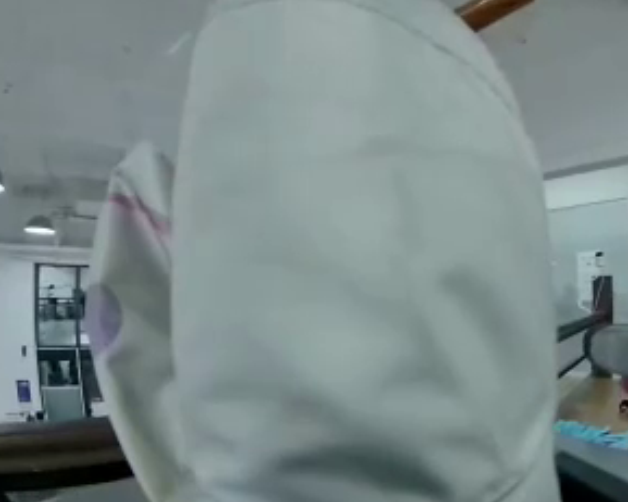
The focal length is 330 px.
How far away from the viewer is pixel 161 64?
3.237m

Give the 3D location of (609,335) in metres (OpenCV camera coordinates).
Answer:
(0.139, 0.041, 0.111)

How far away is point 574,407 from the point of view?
0.880 m

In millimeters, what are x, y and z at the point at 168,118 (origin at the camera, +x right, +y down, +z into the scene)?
(-1865, -1627, 4081)

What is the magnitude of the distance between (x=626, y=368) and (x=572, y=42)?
3.397 meters

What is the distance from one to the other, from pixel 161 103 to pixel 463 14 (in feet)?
14.489

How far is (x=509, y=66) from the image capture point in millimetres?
2585

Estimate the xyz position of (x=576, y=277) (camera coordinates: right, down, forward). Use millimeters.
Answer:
(3372, 310, 3341)

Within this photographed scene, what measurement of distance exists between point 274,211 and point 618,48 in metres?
3.327

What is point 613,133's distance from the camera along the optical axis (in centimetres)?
177.9

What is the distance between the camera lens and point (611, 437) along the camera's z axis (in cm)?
58.3

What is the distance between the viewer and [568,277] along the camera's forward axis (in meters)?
3.451

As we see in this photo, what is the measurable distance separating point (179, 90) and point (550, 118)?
3833 mm

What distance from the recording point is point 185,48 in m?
3.068

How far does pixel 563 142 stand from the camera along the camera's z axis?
2162 mm

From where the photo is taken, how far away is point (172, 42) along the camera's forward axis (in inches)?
117.33
